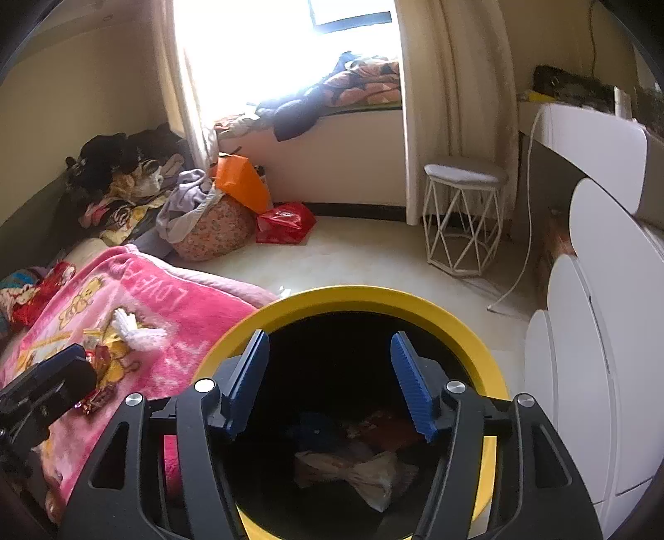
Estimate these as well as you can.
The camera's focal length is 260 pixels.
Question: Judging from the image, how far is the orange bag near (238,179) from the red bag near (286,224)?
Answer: 0.40 metres

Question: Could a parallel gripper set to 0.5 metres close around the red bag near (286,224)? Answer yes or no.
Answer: Yes

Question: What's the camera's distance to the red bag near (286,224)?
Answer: 1.42 metres

